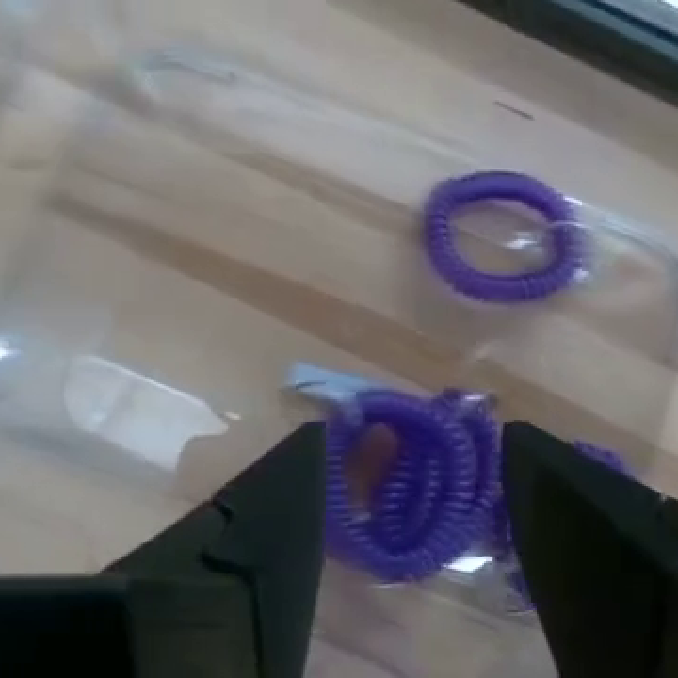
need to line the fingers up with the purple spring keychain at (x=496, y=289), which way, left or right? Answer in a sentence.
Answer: To bring the tool in line with the purple spring keychain at (x=496, y=289), nudge it right.
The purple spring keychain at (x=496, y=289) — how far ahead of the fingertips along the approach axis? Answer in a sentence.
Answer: Looking down the gripper's axis, the fingertips are behind the purple spring keychain at (x=496, y=289) by 0.117 m.
